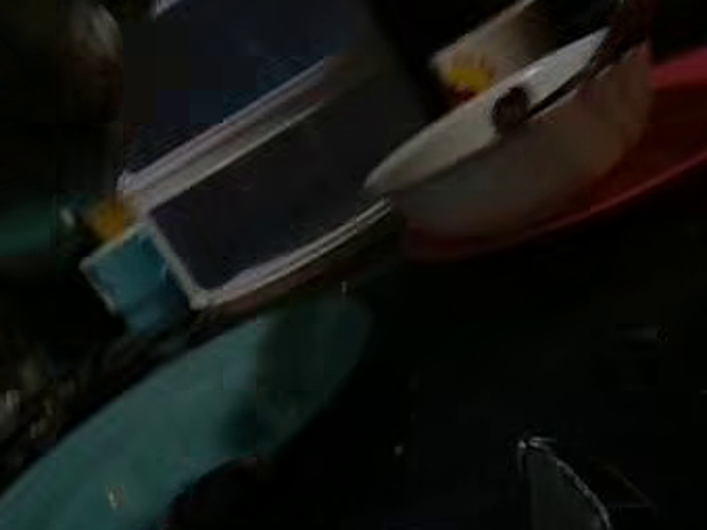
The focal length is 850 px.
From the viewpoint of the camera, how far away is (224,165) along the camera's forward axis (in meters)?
0.56

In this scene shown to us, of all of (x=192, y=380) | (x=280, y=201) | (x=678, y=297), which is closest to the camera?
(x=678, y=297)

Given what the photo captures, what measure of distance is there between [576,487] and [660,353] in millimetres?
163

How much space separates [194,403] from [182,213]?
0.638ft

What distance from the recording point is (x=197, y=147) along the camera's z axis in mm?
556

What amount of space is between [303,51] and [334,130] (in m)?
0.07

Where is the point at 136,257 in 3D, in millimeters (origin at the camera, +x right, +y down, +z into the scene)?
(-191, -7, 735)

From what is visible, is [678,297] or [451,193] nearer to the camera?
[678,297]

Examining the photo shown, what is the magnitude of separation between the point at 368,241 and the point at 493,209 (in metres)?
0.20

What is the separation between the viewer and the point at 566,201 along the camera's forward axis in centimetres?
37.5

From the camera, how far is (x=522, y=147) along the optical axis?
0.36 metres

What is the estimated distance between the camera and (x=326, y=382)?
12.73 inches

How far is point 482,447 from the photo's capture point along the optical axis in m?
0.24

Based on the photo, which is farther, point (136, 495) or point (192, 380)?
point (192, 380)

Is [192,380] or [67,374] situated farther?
[67,374]

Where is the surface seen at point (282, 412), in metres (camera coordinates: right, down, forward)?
(-0.029, 0.060, 0.341)

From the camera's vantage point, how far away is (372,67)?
0.58 m

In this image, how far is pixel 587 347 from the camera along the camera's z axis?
0.27 metres

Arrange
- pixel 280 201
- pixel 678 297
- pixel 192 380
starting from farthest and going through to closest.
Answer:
pixel 280 201 → pixel 192 380 → pixel 678 297

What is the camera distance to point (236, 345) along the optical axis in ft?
1.50

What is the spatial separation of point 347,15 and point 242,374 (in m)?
0.30

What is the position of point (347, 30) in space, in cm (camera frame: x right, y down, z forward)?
(-0.5, -16.3, 60.4)

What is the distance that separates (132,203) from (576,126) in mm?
354
